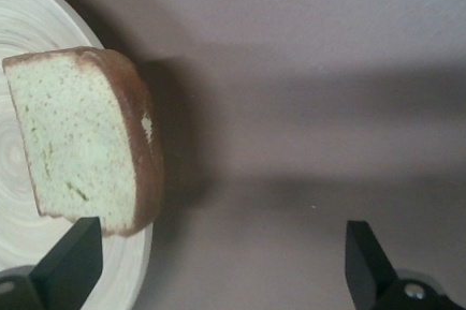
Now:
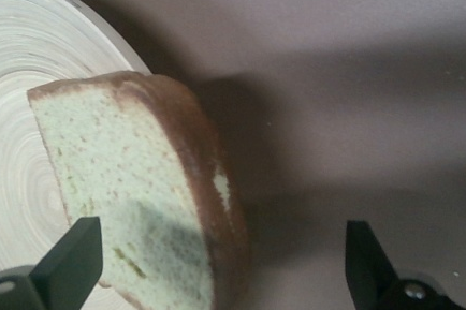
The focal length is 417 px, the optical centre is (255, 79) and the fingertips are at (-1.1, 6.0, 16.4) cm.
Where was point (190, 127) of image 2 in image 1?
[128, 84]
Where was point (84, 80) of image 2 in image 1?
[53, 51]
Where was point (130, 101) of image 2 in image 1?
[88, 65]
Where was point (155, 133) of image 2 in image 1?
[103, 87]
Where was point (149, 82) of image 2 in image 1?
[103, 53]
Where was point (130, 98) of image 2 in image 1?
[88, 63]
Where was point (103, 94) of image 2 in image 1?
[68, 61]
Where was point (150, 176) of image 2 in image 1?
[98, 119]
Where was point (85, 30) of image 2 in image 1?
[56, 14]
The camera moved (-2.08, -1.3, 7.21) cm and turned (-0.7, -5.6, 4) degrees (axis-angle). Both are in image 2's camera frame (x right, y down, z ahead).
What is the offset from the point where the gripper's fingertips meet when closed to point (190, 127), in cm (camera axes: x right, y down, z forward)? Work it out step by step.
In image 1: (128, 84)
Lens distortion: small
Corrected for the turn = (128, 84) rotated by (0.7, 5.6, -4) degrees = (172, 86)
Shift in y = 86 − 127 = -41 px
Pixels from centre = 86 − 79 = 7 px
Depth = (focal length × move down − pixels from centre × move ahead) ÷ shift = (417 × (-1.3) − 7 × 7.21) ÷ (-41) = (-542.1 − 50.47) ÷ (-41) = -592.57 ÷ (-41) = 14.5 cm
Right of the camera = (x − centre x) × depth ÷ focal length = (190 − 255) × 14.5 ÷ 417 = -2.3 cm
Down from the camera = (y − centre y) × depth ÷ focal length = (127 − 79) × 14.5 ÷ 417 = 1.7 cm
From the fingertips = (right, down, depth) − fingertips = (-2.3, 1.7, 14.5) − (-1.1, 6.0, 16.4) = (-1.2, -4.3, -1.9) cm
Between the fingers? no
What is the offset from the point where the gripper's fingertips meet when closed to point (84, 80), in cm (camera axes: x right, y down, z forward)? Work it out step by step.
In image 1: (53, 51)
Lens distortion: small
Corrected for the turn = (53, 51) rotated by (0.7, 5.6, -4) degrees = (100, 59)
Shift in y = 59 − 80 = -21 px
Pixels from centre = 59 − 79 = -20 px
Depth = (focal length × move down − pixels from centre × move ahead) ÷ shift = (417 × (-1.3) − (-20) × 7.21) ÷ (-21) = (-542.1 − (-144.2)) ÷ (-21) = -397.9 ÷ (-21) = 18.9 cm
Right of the camera = (x − centre x) × depth ÷ focal length = (84 − 255) × 18.9 ÷ 417 = -7.8 cm
Down from the camera = (y − centre y) × depth ÷ focal length = (80 − 79) × 18.9 ÷ 417 = 0.0 cm
From the fingertips = (right, down, depth) − fingertips = (-7.8, 0.0, 18.9) − (-1.1, 6.0, 16.4) = (-6.7, -6.0, 2.5) cm
Between the fingers? no
